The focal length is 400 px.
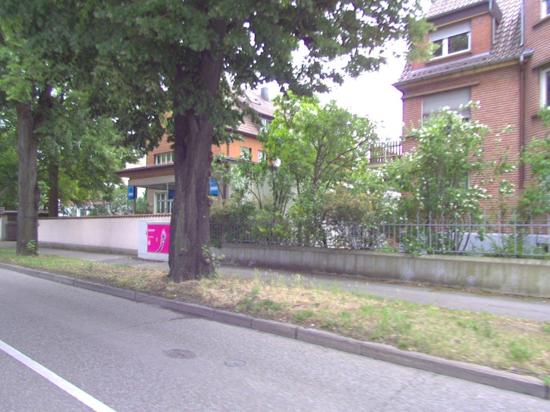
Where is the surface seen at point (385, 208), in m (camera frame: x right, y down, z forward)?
(2.87, 0.07, 10.42)

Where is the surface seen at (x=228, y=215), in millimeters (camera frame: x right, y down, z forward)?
(-1618, 313, 13770)

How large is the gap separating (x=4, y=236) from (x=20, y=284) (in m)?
24.3

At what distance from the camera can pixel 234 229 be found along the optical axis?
1422cm

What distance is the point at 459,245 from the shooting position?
9.28 m

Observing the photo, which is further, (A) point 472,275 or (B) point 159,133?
(B) point 159,133

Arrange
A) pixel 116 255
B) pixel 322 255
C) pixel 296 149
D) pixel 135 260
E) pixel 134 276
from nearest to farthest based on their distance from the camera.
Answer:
pixel 134 276 < pixel 322 255 < pixel 296 149 < pixel 135 260 < pixel 116 255

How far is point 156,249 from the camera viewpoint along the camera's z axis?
15.5 meters

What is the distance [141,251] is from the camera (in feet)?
53.7

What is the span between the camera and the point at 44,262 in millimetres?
13632

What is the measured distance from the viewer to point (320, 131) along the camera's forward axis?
1252cm

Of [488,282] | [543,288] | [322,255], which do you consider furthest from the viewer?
[322,255]

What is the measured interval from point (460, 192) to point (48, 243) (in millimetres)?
23463

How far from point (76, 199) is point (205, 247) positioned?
93.6 feet

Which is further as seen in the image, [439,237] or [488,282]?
[439,237]

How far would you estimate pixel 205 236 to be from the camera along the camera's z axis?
8.75 m

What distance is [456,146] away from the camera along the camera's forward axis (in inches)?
397

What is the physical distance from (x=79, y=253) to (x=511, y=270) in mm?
18357

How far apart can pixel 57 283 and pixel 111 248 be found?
27.8 feet

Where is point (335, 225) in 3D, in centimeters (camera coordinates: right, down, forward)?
(173, 55, 1141)

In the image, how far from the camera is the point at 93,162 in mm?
23678

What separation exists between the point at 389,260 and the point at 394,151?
25.6 feet
